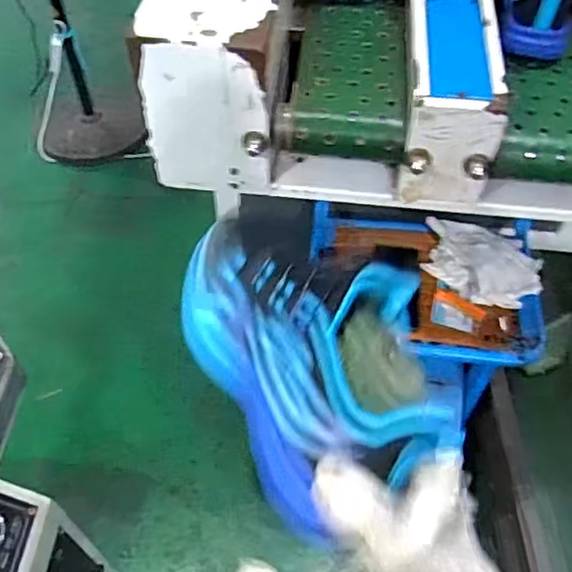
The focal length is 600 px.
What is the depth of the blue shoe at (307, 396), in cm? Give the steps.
Edges: (255, 222), (396, 489)
Actual size across the line of sight ≈ 20.6 cm
Apparent size = √((396 - 255)² + (489 - 222)²) = 302 px
Depth = focal length · actual size / apparent size = 600 · 20.6 / 302 = 40.9 cm
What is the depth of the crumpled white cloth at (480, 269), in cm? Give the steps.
Edges: (434, 248), (541, 291)
Actual size across the line of sight ≈ 19.0 cm
Apparent size = √((541 - 434)² + (291 - 248)²) = 115 px
Depth = focal length · actual size / apparent size = 600 · 19.0 / 115 = 99.1 cm
